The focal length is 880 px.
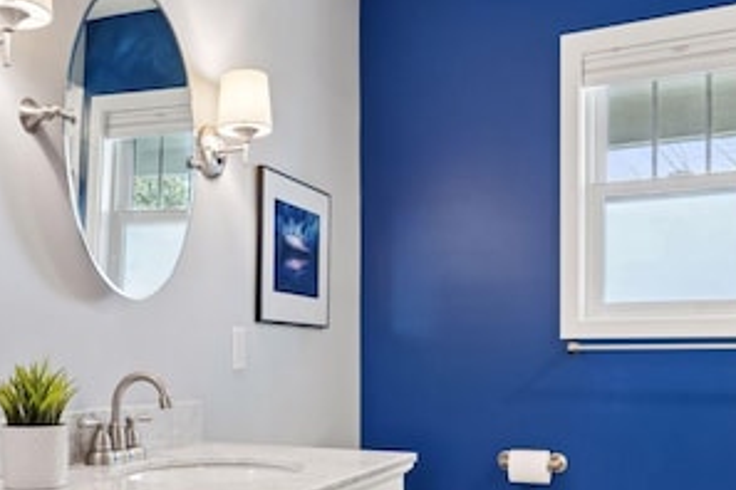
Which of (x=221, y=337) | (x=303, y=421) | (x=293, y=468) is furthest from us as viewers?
(x=303, y=421)

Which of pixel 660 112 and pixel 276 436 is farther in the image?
pixel 660 112

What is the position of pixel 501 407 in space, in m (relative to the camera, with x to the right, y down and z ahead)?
(0.43, 0.54, 2.96)

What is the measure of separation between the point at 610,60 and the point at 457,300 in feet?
2.87

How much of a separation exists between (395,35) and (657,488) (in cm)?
173

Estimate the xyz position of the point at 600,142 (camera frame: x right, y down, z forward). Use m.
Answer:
(0.72, -0.31, 3.03)

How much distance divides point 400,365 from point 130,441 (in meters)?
1.55

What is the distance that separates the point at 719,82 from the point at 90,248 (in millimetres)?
2062

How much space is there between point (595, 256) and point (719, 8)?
0.78m

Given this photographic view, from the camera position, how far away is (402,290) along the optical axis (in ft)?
10.2

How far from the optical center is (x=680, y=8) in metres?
2.94

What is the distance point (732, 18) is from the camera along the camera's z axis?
287 cm

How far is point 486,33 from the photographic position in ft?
10.3

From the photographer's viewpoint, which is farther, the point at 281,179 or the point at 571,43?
the point at 571,43

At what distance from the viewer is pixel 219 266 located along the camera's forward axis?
225 centimetres

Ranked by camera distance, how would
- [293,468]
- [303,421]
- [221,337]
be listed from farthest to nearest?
[303,421], [221,337], [293,468]

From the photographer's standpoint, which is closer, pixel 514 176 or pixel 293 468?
pixel 293 468

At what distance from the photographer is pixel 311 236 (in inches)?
109

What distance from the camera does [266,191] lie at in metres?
2.47

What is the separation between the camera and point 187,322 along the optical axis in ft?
6.81

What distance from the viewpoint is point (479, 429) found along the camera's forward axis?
9.75 feet

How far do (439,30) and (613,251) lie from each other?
0.95 metres

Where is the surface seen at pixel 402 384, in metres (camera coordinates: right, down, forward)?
(0.11, 0.49, 3.08)
